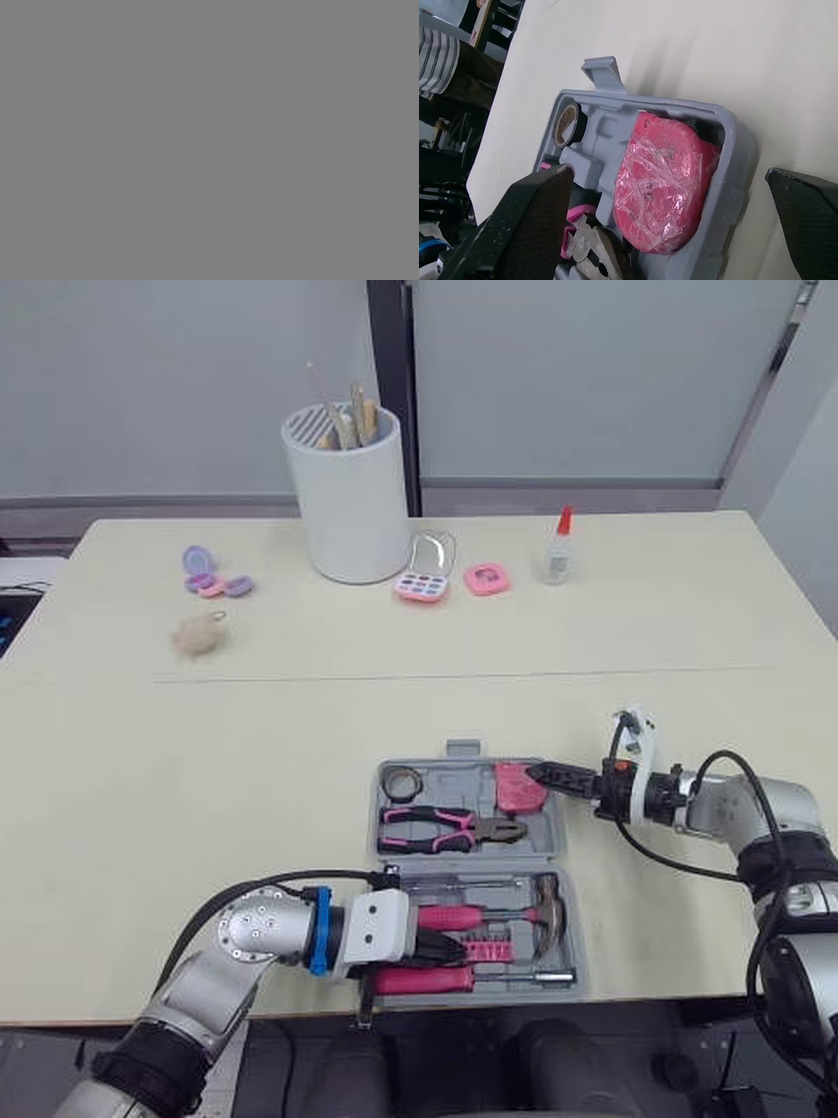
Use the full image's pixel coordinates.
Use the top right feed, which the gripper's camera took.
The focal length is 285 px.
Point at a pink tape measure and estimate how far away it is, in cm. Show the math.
Location: (657, 177)
Edges: (642, 251), (681, 122)
Span in pixels = √((681 - 642)² + (251 - 122)²) = 135 px
Real span ≈ 5.8 cm
Depth = focal length × real span / span in pixels = 285 × 5.8 / 135 = 12.2 cm
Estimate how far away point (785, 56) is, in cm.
11.6
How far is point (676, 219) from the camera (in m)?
0.109
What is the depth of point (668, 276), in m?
0.111
